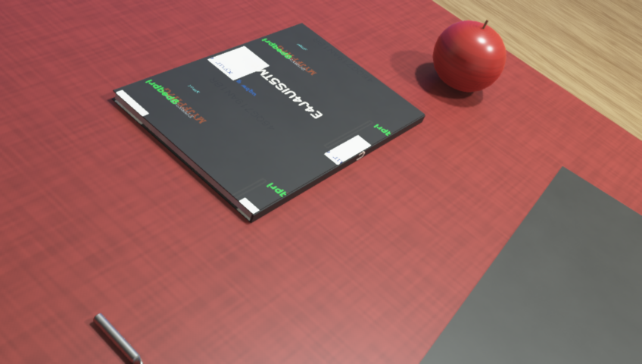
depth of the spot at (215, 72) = 687 millimeters
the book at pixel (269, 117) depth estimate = 663 millimeters
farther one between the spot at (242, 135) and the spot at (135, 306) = the spot at (242, 135)
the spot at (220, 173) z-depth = 595 millimeters
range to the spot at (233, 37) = 753 millimeters
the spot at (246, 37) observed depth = 760 millimeters
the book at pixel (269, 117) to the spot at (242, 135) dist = 38 millimeters
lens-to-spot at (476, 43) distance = 759 millimeters
